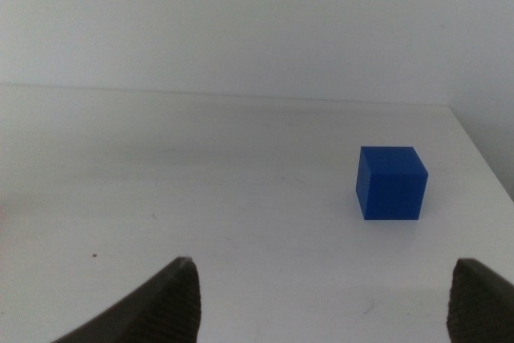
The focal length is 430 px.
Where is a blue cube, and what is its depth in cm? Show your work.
Pixel: (392, 172)
Opposite edges: (392, 147), (392, 219)
Size in the image = 219 − 147 = 72 px
Actual size ≈ 6.9 cm
Distance from the camera = focal length × actual size / size in the image = 430 × 6.9 / 72 = 41.2 cm
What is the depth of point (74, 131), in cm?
49.9
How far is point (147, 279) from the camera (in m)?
0.327
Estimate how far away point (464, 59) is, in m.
0.621
